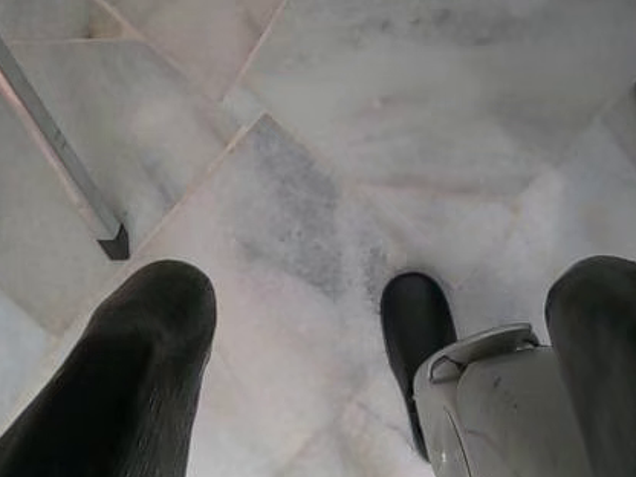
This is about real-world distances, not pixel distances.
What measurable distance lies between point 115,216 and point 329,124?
0.240m

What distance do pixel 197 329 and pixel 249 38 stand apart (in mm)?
575

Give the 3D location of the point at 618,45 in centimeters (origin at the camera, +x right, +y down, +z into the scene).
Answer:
(28.8, -18.5, 58.8)

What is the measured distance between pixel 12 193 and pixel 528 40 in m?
0.546

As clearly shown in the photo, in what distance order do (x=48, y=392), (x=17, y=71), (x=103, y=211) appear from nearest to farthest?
(x=48, y=392)
(x=17, y=71)
(x=103, y=211)

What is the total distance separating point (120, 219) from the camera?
2.099 feet

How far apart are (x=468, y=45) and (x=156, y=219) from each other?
1.171 feet

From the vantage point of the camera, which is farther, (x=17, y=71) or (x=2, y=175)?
(x=2, y=175)

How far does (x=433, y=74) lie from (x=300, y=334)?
0.951ft

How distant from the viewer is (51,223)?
647 millimetres

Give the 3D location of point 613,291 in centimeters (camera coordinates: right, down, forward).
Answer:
(4.3, 0.8, 8.8)

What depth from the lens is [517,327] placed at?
320mm

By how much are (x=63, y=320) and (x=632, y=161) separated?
23.49 inches

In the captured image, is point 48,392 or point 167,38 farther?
point 167,38

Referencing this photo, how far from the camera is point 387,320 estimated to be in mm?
601

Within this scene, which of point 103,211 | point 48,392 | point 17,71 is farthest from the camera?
point 103,211

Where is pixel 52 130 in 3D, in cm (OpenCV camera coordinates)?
(-24.2, -9.7, 56.7)

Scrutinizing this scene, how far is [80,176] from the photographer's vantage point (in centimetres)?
59.4

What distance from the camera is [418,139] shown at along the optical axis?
1.995ft

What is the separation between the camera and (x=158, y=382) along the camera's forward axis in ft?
0.235

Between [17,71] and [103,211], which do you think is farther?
[103,211]

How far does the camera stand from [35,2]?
0.644 metres

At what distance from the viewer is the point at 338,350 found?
615mm
